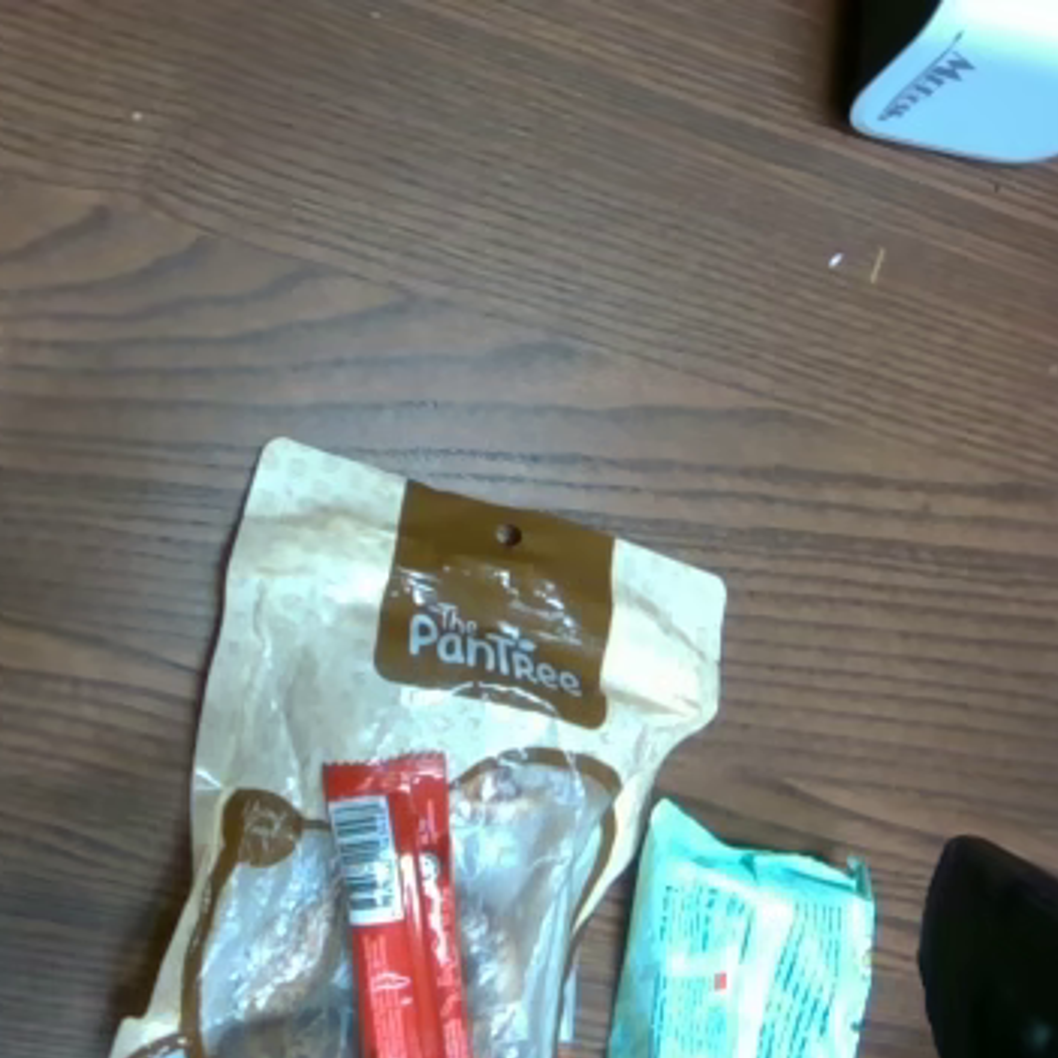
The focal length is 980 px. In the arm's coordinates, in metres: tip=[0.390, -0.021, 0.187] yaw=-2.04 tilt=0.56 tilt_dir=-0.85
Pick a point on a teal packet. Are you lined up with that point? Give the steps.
Teal packet: pixel (746, 963)
Where the gripper would land: (240, 707)
Error right in the picture ≈ 0.149 m
Error up in the picture ≈ -0.077 m
Picture right, in the arm's axes = (cos(yaw), sin(yaw)) = (cos(-2.04), sin(-2.04)) = (-0.452, -0.892)
Picture up, in the arm's axes = (-sin(yaw), cos(yaw)) = (0.892, -0.452)
Move = error right * picture right + error up * picture up = 0.149 * (-0.452, -0.892) + (-0.077) * (0.892, -0.452) = (-0.136, -0.098) m
Goal = tip + move = (0.390, -0.021) + (-0.136, -0.098) = (0.254, -0.119) m
Distance to move = sqrt((-0.136)^2 + (-0.098)^2) = 0.168 m
Lined up (within 0.02 m)? 0.168 >= 0.02, so no
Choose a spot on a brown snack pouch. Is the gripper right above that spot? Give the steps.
Brown snack pouch: pixel (453, 628)
Where the gripper would land: (240, 707)
Error right in the picture ≈ 0.058 m
Error up in the picture ≈ 0.021 m
Picture right, in the arm's axes = (cos(yaw), sin(yaw)) = (cos(-2.04), sin(-2.04)) = (-0.452, -0.892)
Picture up, in the arm's axes = (-sin(yaw), cos(yaw)) = (0.892, -0.452)
Move = error right * picture right + error up * picture up = 0.058 * (-0.452, -0.892) + 0.021 * (0.892, -0.452) = (-0.007, -0.061) m
Goal = tip + move = (0.390, -0.021) + (-0.007, -0.061) = (0.383, -0.082) m
Distance to move = sqrt((-0.007)^2 + (-0.061)^2) = 0.061 m
Lined up (within 0.02 m)? 0.061 >= 0.02, so no
